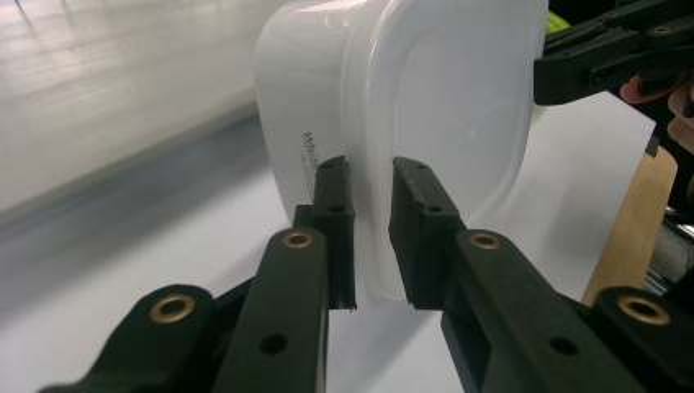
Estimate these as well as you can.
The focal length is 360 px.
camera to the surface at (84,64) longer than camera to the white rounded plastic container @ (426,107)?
yes
